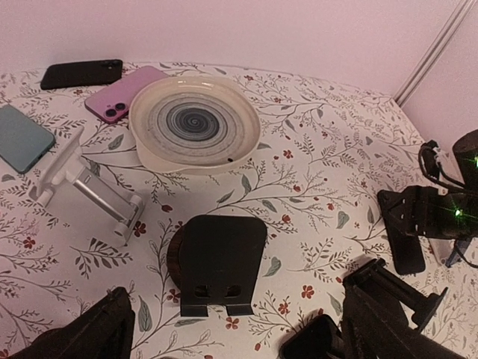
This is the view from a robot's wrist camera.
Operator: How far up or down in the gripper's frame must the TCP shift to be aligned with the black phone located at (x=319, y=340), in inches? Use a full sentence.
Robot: The up/down move of the end effector in its own frame that lines it up with the black phone located at (x=319, y=340) is 6.4 in down.
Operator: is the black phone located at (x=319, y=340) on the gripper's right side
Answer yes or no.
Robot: yes
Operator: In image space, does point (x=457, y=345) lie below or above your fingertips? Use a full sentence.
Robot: Point (x=457, y=345) appears below the fingertips in the 2D image.
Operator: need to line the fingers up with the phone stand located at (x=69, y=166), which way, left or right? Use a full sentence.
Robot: Relative to the end effector, the phone stand located at (x=69, y=166) falls on the left.
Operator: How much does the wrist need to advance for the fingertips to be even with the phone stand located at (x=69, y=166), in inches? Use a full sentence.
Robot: The axial distance from the jaws to the phone stand located at (x=69, y=166) is 4.5 in.
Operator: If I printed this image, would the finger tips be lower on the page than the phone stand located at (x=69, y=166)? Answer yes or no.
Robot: Yes.
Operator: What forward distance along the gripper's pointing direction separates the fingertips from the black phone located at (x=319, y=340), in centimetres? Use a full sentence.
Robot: The axial distance from the jaws to the black phone located at (x=319, y=340) is 6.2 cm.
